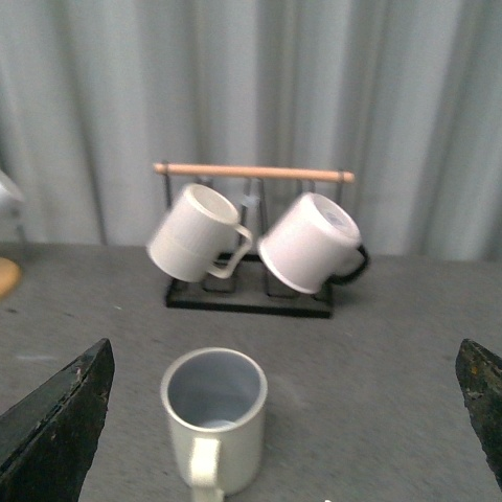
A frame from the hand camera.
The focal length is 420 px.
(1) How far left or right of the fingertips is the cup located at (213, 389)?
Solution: left by 3.6 cm
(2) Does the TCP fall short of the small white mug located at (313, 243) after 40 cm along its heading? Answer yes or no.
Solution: no
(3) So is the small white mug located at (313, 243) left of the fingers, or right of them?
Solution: right
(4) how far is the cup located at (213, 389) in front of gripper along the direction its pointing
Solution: 19.5 cm
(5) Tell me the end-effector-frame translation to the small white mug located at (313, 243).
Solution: right by 6.8 cm, then down by 14.9 cm, then forward by 33.1 cm
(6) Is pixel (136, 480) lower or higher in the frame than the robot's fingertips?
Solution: lower
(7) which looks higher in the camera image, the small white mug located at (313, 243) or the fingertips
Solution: the small white mug located at (313, 243)
